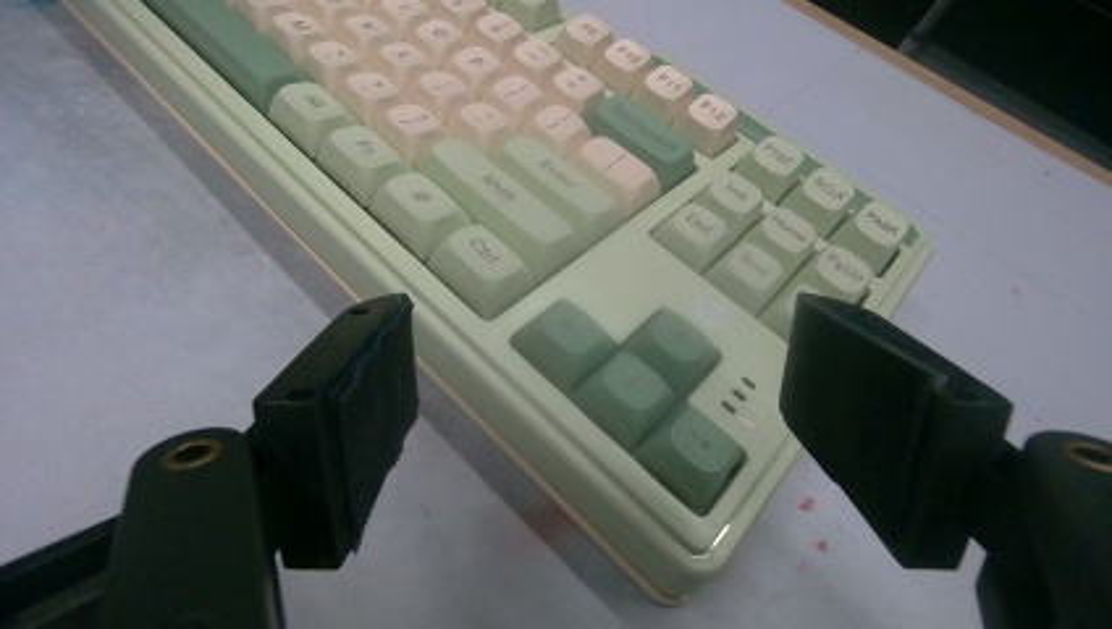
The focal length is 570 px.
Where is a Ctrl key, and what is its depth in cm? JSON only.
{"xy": [476, 266], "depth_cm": 13.8}
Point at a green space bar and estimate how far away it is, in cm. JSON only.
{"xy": [213, 30], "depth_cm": 17.1}
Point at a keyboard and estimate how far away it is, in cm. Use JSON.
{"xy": [512, 174], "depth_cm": 16.4}
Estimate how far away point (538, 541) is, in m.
0.13
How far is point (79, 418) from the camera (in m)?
0.12
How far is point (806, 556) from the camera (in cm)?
14.4
